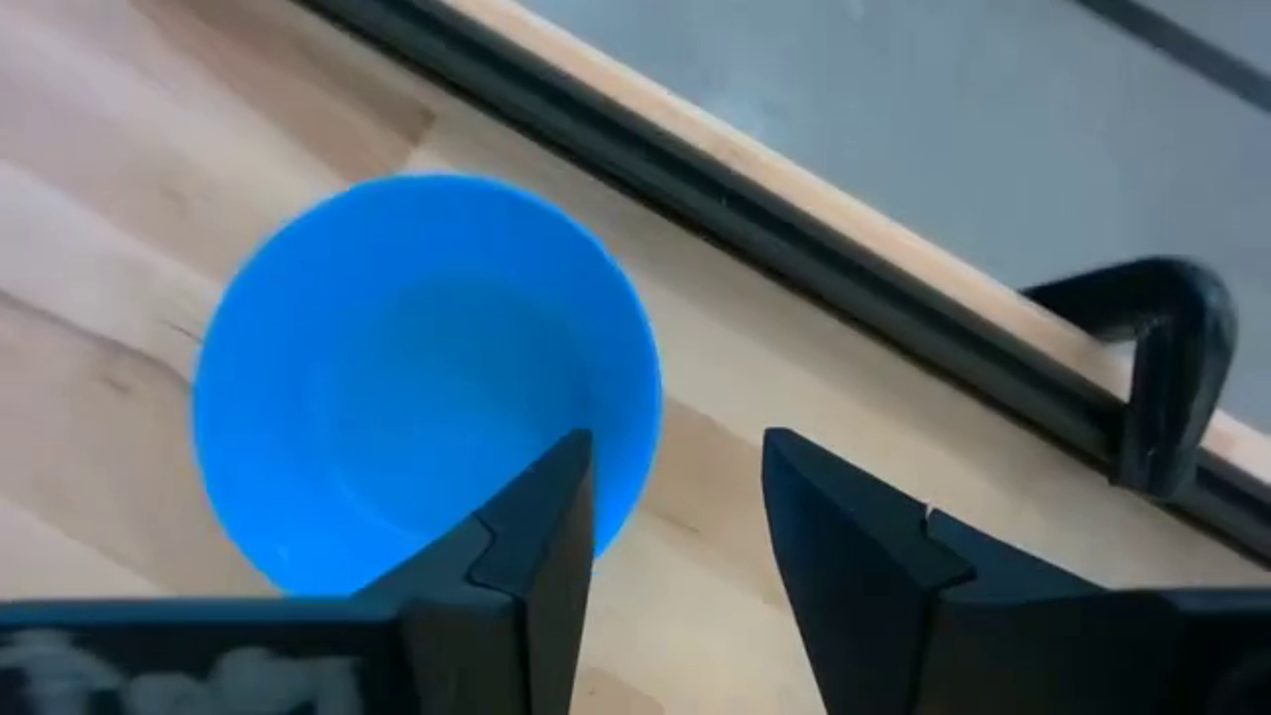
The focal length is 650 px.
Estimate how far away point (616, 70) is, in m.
0.23
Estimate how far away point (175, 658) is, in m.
0.03
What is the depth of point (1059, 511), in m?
0.23
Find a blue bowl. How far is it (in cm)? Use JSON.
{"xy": [429, 336], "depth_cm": 21.0}
